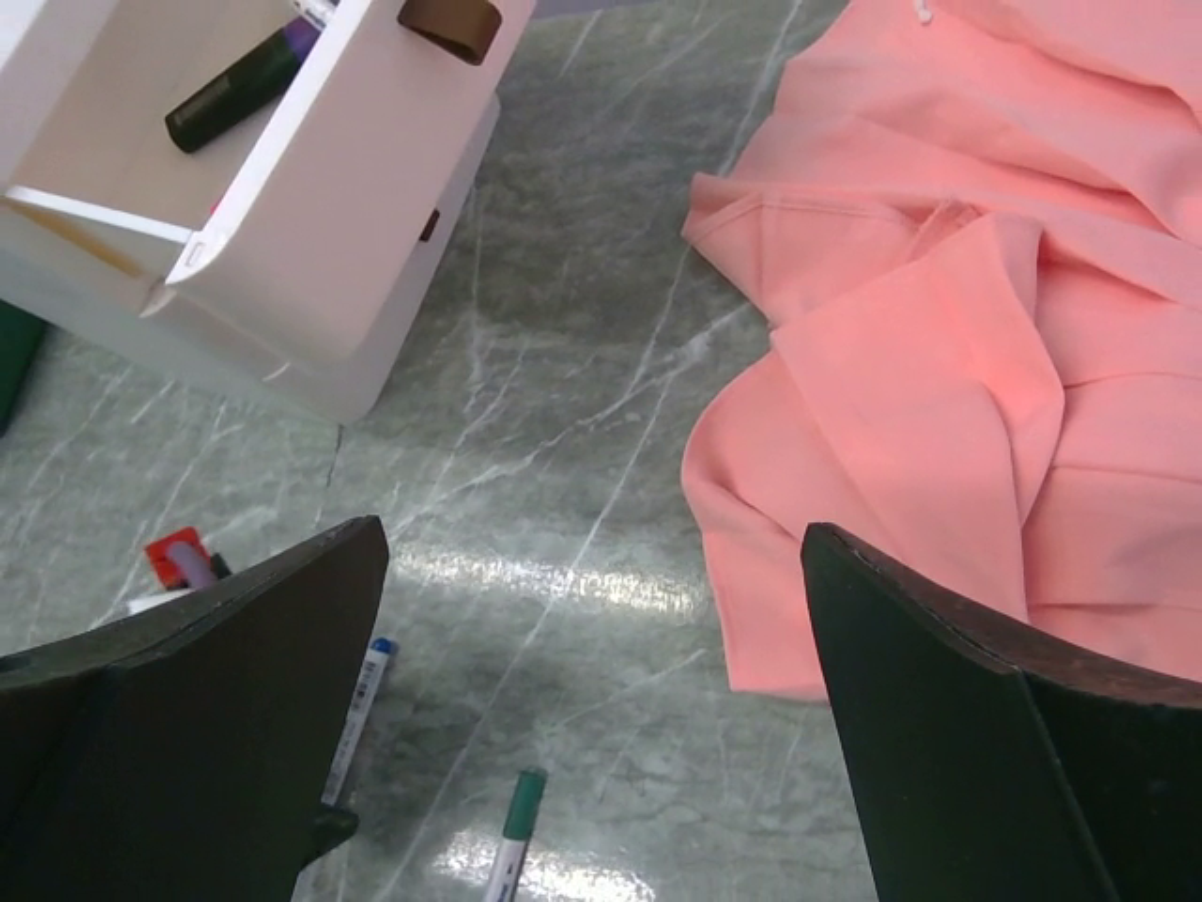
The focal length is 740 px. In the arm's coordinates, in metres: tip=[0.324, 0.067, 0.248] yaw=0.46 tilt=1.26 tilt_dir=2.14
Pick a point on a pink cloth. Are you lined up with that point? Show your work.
Pink cloth: at (958, 220)
Spot straight below the gripper: (756, 646)
Gap right in the picture: about 0.113 m
Gap up in the picture: about 0.194 m
Picture right, in the arm's axes = (cos(yaw), sin(yaw)) = (cos(0.46), sin(0.46)) = (0.896, 0.444)
Picture up, in the arm's axes = (-sin(yaw), cos(yaw)) = (-0.444, 0.896)
Move = gap right * picture right + gap up * picture up = 0.113 * (0.896, 0.444) + 0.194 * (-0.444, 0.896) = (0.015, 0.224) m
New position = tip + move = (0.324, 0.067) + (0.015, 0.224) = (0.339, 0.291) m
Distance to move = sqrt(0.015^2 + 0.224^2) = 0.225 m
Lined up (within 0.02 m)? 0.225 >= 0.02, so no
